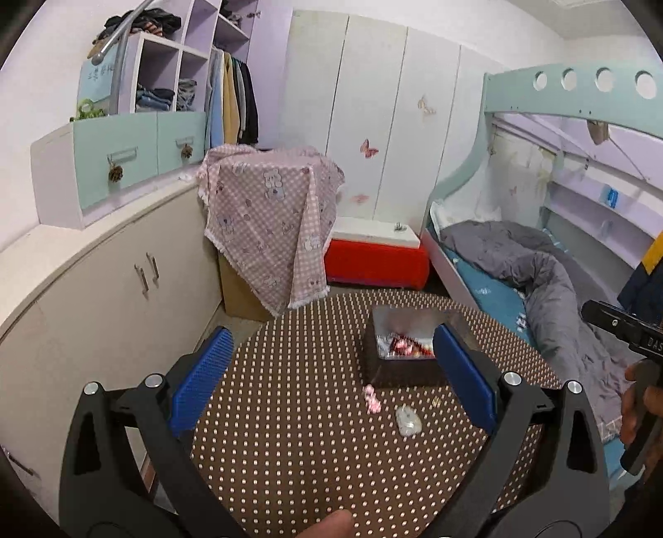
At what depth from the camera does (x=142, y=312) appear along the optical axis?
0.613 metres

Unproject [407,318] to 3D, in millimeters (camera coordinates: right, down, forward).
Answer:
(110, 92, 357)

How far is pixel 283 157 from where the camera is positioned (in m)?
1.136

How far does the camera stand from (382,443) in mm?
227

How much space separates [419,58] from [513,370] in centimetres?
179.1

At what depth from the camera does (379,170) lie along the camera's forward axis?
1.648 metres

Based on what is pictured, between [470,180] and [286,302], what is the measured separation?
1.524 meters

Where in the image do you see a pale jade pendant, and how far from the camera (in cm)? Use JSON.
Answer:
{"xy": [407, 421], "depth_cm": 24.8}

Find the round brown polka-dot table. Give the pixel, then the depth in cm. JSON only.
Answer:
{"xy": [289, 434], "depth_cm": 22.9}

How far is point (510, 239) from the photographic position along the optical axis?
4.403ft

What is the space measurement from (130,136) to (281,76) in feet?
3.621

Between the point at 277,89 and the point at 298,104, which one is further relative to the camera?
the point at 298,104

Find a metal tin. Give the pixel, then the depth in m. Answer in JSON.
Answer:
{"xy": [407, 366], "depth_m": 0.274}

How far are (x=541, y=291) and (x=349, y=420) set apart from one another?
1.085 meters

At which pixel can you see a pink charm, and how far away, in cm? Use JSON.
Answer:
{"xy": [371, 398], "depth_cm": 27.8}

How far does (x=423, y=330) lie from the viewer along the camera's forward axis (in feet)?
1.215

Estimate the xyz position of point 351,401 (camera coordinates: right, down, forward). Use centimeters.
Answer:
(2.3, 17.8, 27.7)

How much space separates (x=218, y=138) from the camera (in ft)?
3.370

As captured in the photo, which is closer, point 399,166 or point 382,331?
point 382,331

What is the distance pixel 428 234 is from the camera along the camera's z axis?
1685mm

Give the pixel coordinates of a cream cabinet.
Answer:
(103, 289)

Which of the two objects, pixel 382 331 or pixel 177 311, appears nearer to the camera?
pixel 382 331
